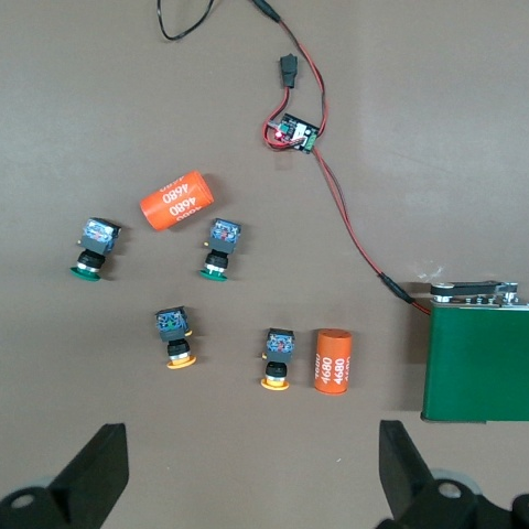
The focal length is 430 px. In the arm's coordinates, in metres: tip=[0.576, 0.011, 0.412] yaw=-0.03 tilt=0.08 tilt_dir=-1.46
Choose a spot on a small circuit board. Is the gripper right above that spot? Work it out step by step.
Small circuit board: pixel (293, 129)
Going straight down, the gripper lands at: (272, 263)
Gap right in the image ≈ 0.032 m
Gap up in the image ≈ 0.172 m
Image right, in the arm's axes = (cos(yaw), sin(yaw)) = (cos(-0.03), sin(-0.03)) = (1.000, -0.030)
Image up, in the arm's axes = (-sin(yaw), cos(yaw)) = (0.030, 1.000)
Move = gap right × image right + gap up × image up = 0.032 × (1.000, -0.030) + 0.172 × (0.030, 1.000) = (0.037, 0.171) m
New position = tip + move = (0.576, 0.011) + (0.037, 0.171) = (0.613, 0.182) m
Length of the move = √(0.037² + 0.171²) = 0.175 m
Lined up (within 0.02 m)? 0.175 ≥ 0.02, so no
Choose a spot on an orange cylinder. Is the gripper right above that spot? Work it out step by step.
Orange cylinder: pixel (187, 195)
Going straight down, the gripper lands at: (272, 263)
Gap right in the image ≈ -0.099 m
Gap up in the image ≈ 0.092 m
Image right, in the arm's axes = (cos(yaw), sin(yaw)) = (cos(-0.03), sin(-0.03)) = (1.000, -0.030)
Image up, in the arm's axes = (-sin(yaw), cos(yaw)) = (0.030, 1.000)
Move = gap right × image right + gap up × image up = -0.099 × (1.000, -0.030) + 0.092 × (0.030, 1.000) = (-0.096, 0.095) m
New position = tip + move = (0.576, 0.011) + (-0.096, 0.095) = (0.480, 0.106) m
Length of the move = √((-0.096)² + 0.095²) = 0.135 m
Lined up (within 0.02 m)? 0.135 ≥ 0.02, so no
